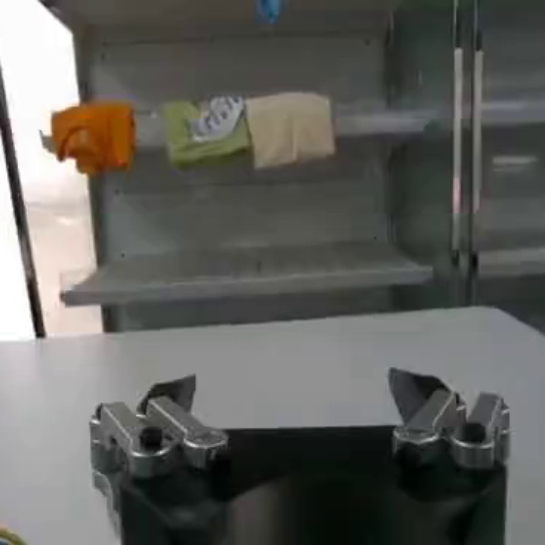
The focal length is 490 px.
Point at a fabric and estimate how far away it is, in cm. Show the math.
Pixel: (200, 142)
Edge pixels: (166, 135), (247, 127)
Span in the image = √((247 − 166)² + (135 − 127)²) = 81 px
Real span ≈ 18.4 cm
Distance = focal length × real span ÷ span in the image = 490 × 18.4 ÷ 81 = 111.3 cm
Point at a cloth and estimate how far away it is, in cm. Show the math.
Pixel: (289, 116)
Edge pixels: (251, 134), (331, 120)
Span in the image = √((331 − 251)² + (134 − 120)²) = 81 px
Real span ≈ 18.6 cm
Distance = focal length × real span ÷ span in the image = 490 × 18.6 ÷ 81 = 112.5 cm
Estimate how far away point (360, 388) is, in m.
0.456
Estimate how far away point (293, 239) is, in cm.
154.5
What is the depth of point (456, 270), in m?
1.100
